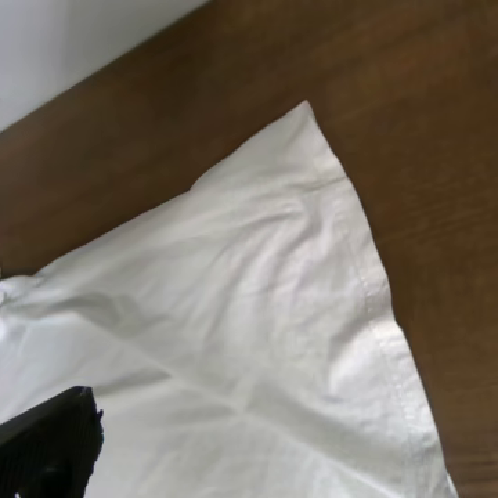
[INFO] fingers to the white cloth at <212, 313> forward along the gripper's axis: 0.244 metres.
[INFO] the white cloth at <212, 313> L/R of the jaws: Left.
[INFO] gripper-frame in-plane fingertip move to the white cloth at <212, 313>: Left by 0.082 metres, then down by 0.134 metres.
